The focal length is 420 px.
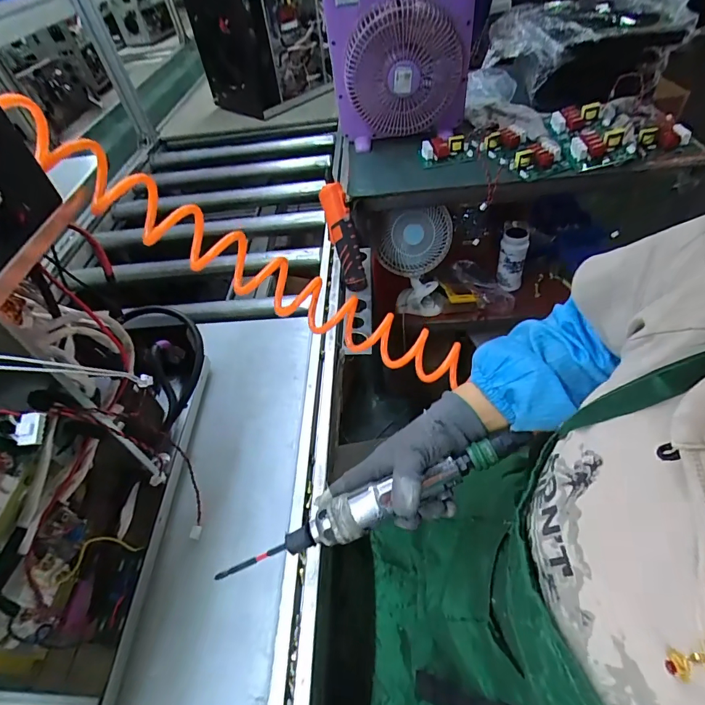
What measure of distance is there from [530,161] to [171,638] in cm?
101.5

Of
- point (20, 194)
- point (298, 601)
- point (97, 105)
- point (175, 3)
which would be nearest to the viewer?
point (20, 194)

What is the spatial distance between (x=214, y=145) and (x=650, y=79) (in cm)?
112.0

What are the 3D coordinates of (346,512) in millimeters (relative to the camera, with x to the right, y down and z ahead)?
(-6, 150, 390)

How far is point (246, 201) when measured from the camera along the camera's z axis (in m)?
1.008

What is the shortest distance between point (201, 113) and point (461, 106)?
2.531ft

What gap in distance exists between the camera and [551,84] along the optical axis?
40.53 inches

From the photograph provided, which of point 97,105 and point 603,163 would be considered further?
point 97,105

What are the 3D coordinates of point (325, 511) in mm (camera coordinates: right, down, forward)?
(-26, 155, 403)

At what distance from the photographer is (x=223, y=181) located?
1111mm

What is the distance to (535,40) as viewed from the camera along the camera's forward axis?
109.9 centimetres

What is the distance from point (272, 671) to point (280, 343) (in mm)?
429

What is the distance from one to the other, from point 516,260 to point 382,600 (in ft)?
3.070

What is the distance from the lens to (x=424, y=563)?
539 millimetres

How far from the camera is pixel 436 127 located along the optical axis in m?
1.008

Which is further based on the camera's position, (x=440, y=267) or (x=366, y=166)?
(x=440, y=267)

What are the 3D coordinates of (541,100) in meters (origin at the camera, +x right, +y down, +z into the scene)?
(0.468, -0.623, 1.028)

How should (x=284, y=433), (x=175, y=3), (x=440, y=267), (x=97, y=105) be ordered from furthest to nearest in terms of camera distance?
(x=175, y=3) > (x=97, y=105) > (x=440, y=267) > (x=284, y=433)

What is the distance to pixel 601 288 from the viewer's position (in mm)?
312

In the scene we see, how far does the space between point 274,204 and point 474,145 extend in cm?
49.9

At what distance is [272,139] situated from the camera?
1.165 metres

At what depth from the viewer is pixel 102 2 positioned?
1868 mm

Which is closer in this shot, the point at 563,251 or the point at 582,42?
the point at 582,42
